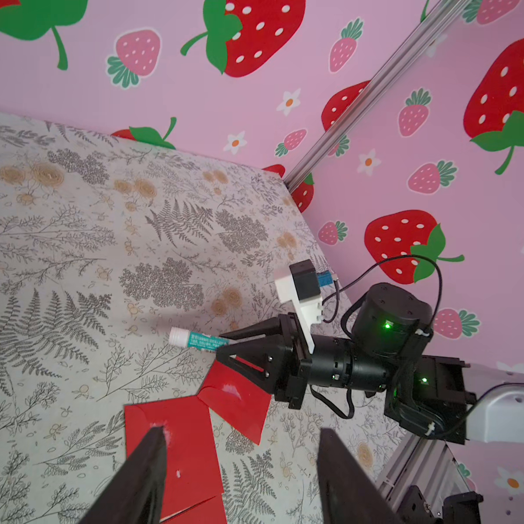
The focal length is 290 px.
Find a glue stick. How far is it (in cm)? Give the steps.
Location: (186, 339)
Edge pixels: (169, 334), (219, 346)
Apparent size = √((219 - 169)² + (346 - 334)²) = 51 px
Actual size ≈ 5.8 cm
Distance = focal length · actual size / apparent size = 290 · 5.8 / 51 = 33.0 cm
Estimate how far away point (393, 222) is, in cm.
74.5
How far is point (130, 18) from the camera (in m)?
0.380
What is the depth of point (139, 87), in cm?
45.9
